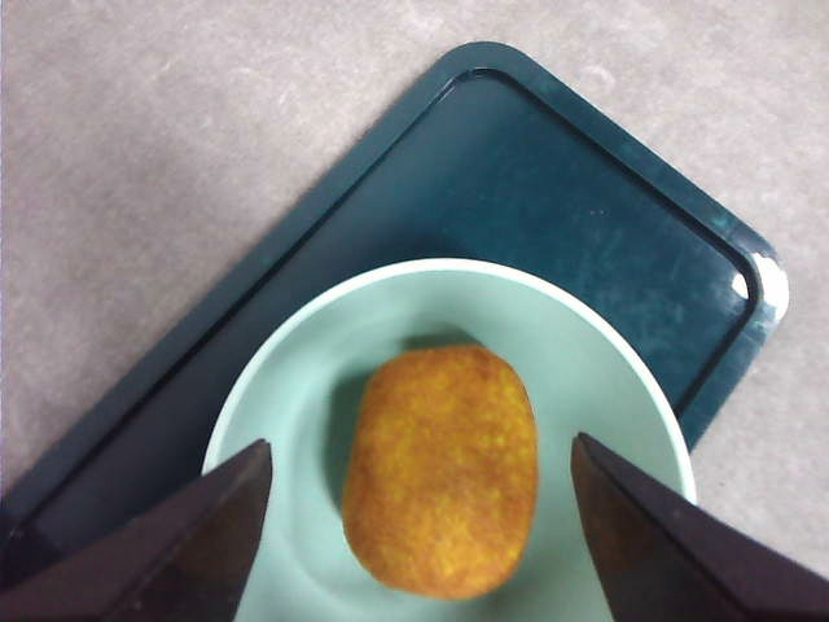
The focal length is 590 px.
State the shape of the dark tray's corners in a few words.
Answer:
Rounded corners
To reach the yellow-brown fruit at [441, 471], how far do I go left or right, up or down, forward or back in mm? Answer in JSON. Positive means right and down and forward.
Answer:
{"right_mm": 3, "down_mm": 23, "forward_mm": 26}
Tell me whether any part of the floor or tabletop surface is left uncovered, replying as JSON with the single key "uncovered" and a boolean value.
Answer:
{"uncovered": true}
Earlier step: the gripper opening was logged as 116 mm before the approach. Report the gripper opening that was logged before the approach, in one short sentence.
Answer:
The gripper opening was logged as 116 mm.
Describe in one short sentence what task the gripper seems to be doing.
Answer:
The gripper seems to be picking up an item from a bowl or placing it there.
does the gripper's pointing line pass within 29 millimeters of the teal bowl at [261, 390]
Answer in JSON.
Answer:
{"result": false}
